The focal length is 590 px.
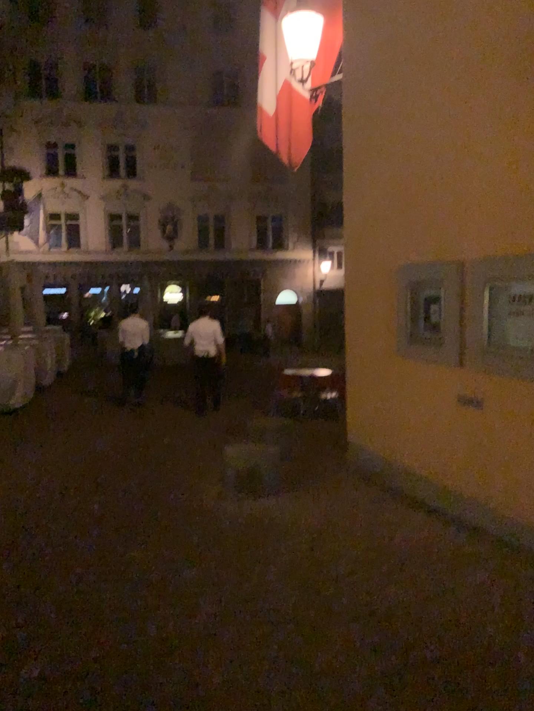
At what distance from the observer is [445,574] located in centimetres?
342

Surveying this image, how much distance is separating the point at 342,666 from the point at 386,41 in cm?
428

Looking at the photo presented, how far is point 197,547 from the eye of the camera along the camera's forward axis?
395 centimetres

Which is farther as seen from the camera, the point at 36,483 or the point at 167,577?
the point at 36,483

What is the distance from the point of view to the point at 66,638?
2777 millimetres

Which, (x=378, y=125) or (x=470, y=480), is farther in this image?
(x=378, y=125)

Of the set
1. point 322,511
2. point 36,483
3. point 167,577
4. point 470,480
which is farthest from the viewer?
point 36,483

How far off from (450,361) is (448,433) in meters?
0.51

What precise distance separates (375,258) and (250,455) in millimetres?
1936

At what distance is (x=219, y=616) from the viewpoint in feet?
9.97

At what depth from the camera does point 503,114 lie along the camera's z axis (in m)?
3.48

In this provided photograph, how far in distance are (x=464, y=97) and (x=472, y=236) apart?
885 millimetres

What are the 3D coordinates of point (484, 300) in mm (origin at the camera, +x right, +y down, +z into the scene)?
(1340, -294, 3639)

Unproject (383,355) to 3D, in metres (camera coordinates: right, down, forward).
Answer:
(0.96, 0.06, 4.82)

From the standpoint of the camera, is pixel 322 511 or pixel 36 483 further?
pixel 36 483

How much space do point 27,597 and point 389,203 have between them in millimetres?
3670

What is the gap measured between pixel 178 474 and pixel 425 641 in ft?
8.86

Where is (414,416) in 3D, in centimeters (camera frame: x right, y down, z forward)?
(112, 52, 447)

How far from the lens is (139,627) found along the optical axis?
290 cm

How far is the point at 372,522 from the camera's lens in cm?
422

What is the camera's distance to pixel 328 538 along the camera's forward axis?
158 inches

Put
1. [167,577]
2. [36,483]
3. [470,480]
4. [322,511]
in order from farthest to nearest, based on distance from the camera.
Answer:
1. [36,483]
2. [322,511]
3. [470,480]
4. [167,577]

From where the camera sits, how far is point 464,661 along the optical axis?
259cm
